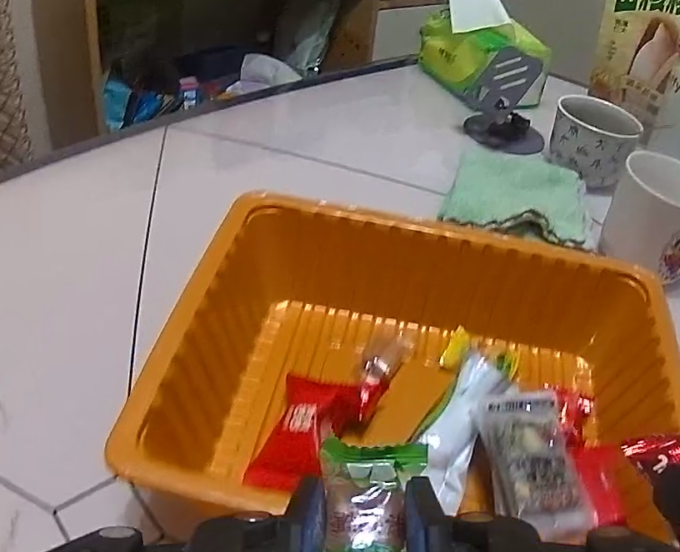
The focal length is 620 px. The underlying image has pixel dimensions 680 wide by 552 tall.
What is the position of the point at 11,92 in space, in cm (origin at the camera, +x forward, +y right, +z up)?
(95.8, -57.9, 33.5)

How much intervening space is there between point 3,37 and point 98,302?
2.558 ft

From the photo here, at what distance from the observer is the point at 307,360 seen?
1.219 feet

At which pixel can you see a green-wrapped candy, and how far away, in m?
(372,519), 0.141 m

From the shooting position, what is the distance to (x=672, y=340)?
0.318 meters

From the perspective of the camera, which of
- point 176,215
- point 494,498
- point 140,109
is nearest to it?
point 494,498

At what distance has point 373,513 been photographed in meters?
0.142

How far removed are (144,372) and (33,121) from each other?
1.229m

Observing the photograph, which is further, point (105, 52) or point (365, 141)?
point (105, 52)

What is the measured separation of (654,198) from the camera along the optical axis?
0.410m

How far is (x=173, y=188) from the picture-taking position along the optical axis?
19.99 inches

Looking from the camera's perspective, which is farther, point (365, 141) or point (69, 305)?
point (365, 141)

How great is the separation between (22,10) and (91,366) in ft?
3.621

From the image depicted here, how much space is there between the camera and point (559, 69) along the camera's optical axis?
1256mm

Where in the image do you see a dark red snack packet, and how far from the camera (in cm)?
[674, 456], 17.4 cm

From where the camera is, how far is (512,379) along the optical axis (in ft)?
1.105

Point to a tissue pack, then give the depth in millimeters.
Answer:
(480, 44), 637 millimeters

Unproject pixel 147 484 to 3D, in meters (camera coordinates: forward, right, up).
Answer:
(0.230, -0.078, -0.082)

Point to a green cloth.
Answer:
(512, 197)

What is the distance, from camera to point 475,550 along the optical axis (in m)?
0.095

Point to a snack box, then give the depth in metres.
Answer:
(667, 10), 0.562 metres

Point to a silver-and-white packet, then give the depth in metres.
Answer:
[529, 456], 0.279 metres

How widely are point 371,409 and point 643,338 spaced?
16.6cm
